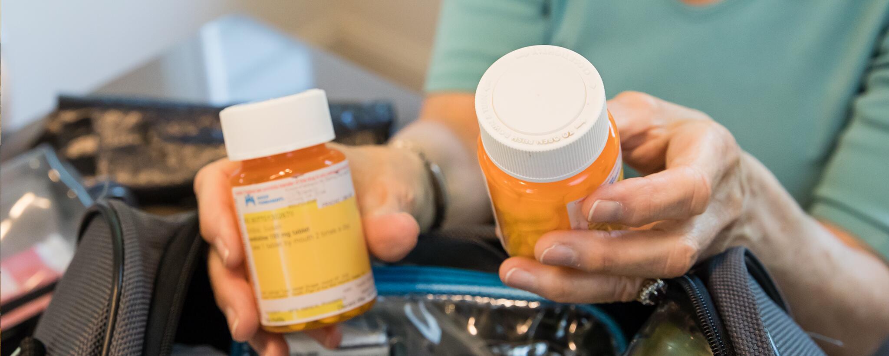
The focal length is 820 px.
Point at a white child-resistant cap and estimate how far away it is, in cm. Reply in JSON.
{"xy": [541, 113], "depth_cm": 25.4}
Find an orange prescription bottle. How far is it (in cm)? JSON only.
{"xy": [296, 214], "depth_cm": 28.8}
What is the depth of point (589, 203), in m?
0.26
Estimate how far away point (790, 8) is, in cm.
41.6
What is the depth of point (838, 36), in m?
0.41
